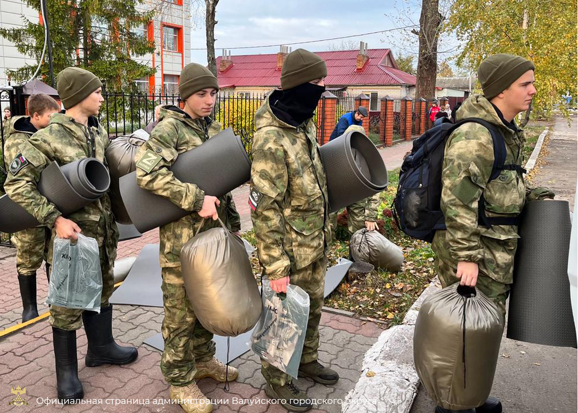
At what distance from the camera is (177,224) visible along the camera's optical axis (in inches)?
105

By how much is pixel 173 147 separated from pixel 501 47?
1321 cm

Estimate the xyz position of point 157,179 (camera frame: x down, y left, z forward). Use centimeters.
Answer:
(-14, 67, 243)

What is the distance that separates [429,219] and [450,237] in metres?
0.22

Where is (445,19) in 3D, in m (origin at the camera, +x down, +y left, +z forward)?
(-6.52, -5.45, 16.58)

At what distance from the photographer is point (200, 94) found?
8.77 feet

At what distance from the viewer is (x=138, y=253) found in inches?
236

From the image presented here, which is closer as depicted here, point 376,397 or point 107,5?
point 376,397

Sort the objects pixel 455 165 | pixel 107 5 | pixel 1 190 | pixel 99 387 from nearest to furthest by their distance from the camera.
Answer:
pixel 455 165, pixel 99 387, pixel 1 190, pixel 107 5

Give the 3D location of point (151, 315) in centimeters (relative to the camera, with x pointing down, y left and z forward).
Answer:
(94, 119, 411)

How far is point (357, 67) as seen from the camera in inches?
1368

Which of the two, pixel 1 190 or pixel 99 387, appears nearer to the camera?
pixel 99 387

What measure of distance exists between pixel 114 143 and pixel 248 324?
157cm

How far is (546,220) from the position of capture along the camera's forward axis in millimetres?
2436

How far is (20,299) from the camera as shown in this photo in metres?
4.49

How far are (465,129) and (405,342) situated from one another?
1622 millimetres

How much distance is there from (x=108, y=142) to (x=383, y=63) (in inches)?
1420

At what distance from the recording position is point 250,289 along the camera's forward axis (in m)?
2.53

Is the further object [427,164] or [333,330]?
[333,330]

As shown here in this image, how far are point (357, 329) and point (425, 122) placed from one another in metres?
20.8

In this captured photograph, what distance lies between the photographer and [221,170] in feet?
8.34

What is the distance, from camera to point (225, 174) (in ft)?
8.40

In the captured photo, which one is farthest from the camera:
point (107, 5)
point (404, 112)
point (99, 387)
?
point (404, 112)
